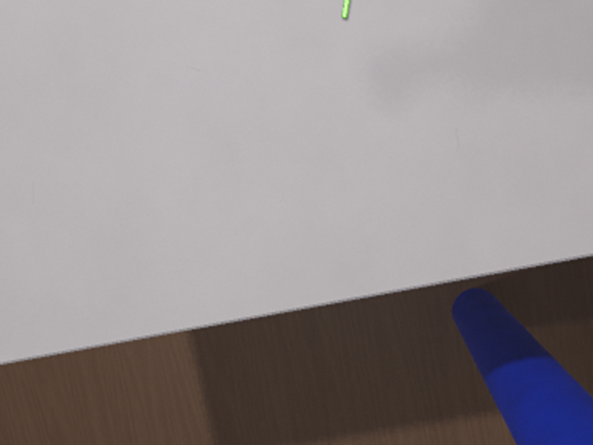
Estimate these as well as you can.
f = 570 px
The spot at pixel (406, 31) is how far from the spot at pixel (565, 349) (inches)? -> Around 34.9 in
Can you see whether the spot at pixel (101, 328) or the spot at pixel (173, 394) is farther from the camera? -> The spot at pixel (173, 394)
I'd like the distance from the camera to the spot at pixel (297, 362). Report lengths in inches. -> Around 44.0 in
what's the real distance the spot at pixel (173, 394) to the spot at pixel (297, 362)
Report lengths in inches. -> Around 10.3 in
What's the length of the vector from the spot at pixel (101, 328) to the spot at pixel (159, 158) (inches)? -> Around 4.9 in
Tell me the distance between the camera and the spot at pixel (544, 357). Report lengths in inches. -> Around 24.5 in
The spot at pixel (565, 349) nearer to the lens than the spot at pixel (406, 31)? Write 1 for yes and 0 for no. -> 0
Quick one: depth of the spot at pixel (159, 158) (inches)? -> Around 15.3 in
